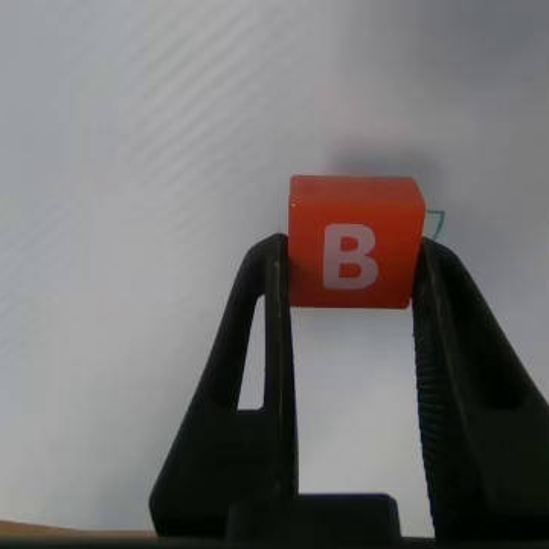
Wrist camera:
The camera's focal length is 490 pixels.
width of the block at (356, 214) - 3.1cm.
